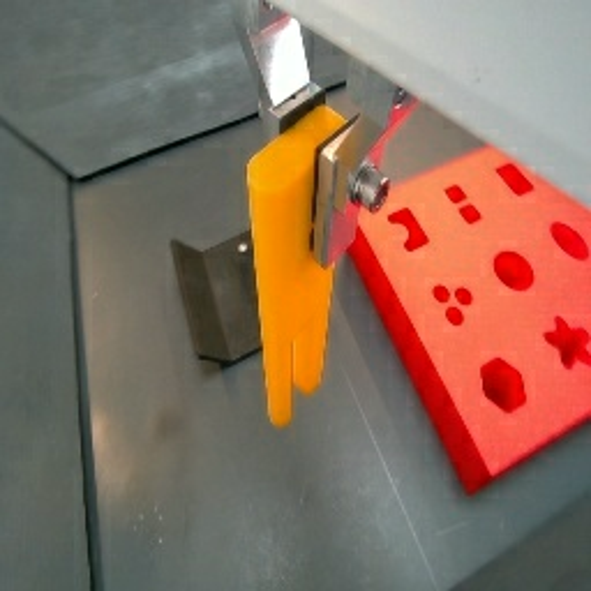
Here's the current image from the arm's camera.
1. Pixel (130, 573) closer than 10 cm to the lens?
No
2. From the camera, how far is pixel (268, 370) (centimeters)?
19.1
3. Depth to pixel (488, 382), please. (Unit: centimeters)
30.7
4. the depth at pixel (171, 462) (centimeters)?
32.9
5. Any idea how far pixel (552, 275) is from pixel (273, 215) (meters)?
0.332
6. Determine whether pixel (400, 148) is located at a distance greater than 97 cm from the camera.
No
